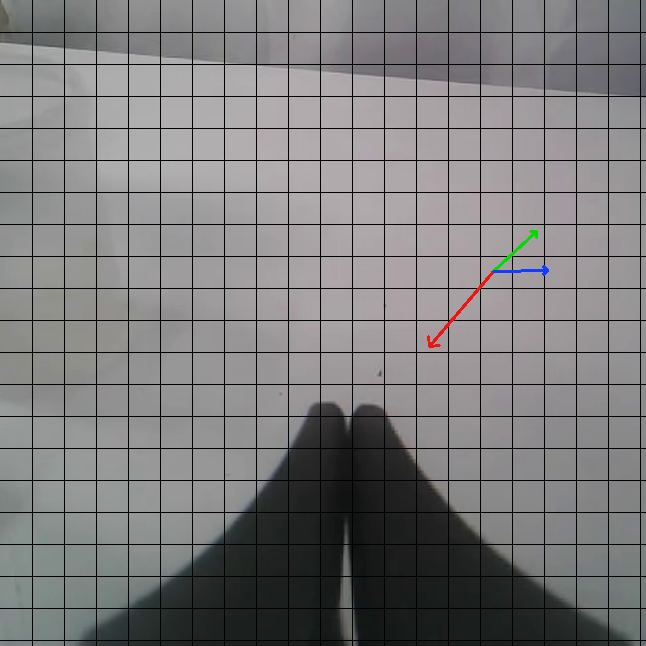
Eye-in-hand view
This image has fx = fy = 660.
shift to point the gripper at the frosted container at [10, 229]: 13 cm to the left / 1 cm up.
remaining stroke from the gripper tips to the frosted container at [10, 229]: 16 cm.
